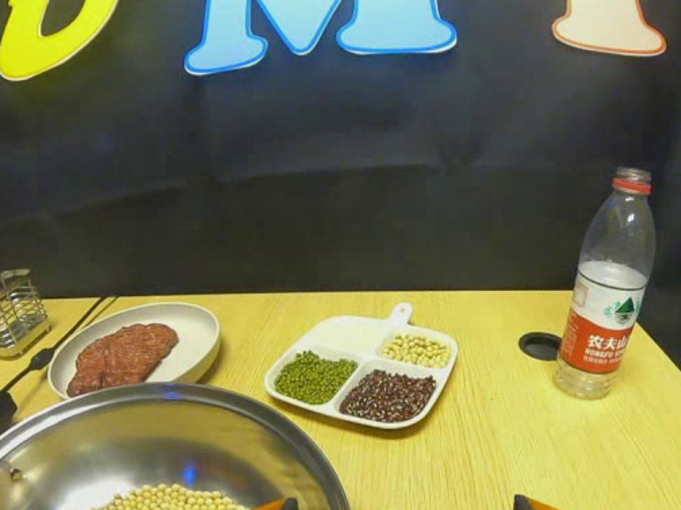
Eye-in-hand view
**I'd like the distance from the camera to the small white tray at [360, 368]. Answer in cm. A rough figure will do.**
around 39 centimetres

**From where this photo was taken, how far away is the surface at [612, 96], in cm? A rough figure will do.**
around 48 centimetres

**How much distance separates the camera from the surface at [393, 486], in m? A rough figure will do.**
around 0.27 metres

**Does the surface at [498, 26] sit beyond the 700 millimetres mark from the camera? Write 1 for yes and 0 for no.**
0

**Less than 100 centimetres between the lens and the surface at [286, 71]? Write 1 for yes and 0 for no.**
1

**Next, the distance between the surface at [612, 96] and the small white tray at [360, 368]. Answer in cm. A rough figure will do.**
around 53 centimetres

